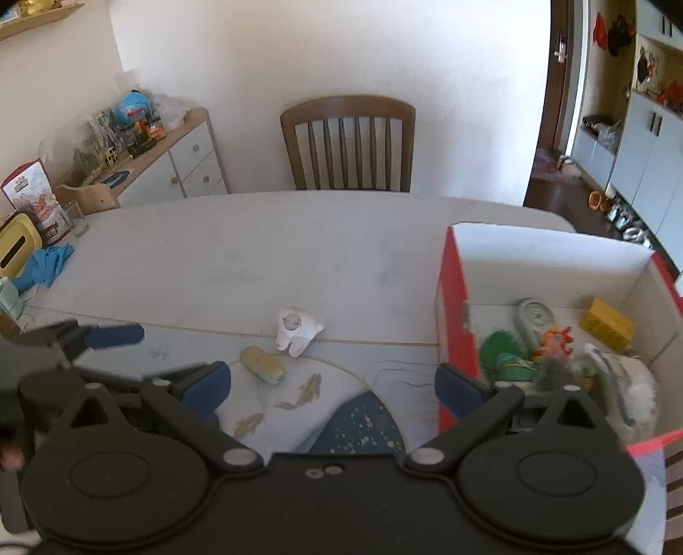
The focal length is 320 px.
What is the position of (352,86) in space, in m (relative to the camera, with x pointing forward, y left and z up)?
(0.929, -0.061, 0.704)

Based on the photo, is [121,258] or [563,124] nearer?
[121,258]

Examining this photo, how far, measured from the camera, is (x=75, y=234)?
56.7 cm

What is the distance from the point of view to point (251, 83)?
3.064 ft

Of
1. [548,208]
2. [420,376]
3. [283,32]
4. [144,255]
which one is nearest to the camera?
[420,376]

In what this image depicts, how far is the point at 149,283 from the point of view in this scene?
0.422 m

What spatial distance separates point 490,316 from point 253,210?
1.320 ft

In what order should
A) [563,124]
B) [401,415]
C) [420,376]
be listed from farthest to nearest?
[563,124]
[420,376]
[401,415]

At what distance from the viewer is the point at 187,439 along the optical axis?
6.0 cm

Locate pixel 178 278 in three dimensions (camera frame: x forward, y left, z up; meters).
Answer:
(0.423, 0.228, 0.019)

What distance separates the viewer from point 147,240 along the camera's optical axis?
1.658 feet

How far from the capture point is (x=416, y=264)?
39.8 cm

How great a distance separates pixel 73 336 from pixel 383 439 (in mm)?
268

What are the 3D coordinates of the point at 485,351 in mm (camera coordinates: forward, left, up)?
(294, -153, -61)

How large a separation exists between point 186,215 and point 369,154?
744mm

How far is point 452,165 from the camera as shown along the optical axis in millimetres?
1111

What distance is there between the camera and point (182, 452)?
0.053 metres

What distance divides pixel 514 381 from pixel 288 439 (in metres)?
0.203

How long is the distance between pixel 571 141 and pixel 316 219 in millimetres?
2870

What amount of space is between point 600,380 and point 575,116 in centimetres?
289.7

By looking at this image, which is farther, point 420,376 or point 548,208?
point 548,208

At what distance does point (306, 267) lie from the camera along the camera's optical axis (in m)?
0.412

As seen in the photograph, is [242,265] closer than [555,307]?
No
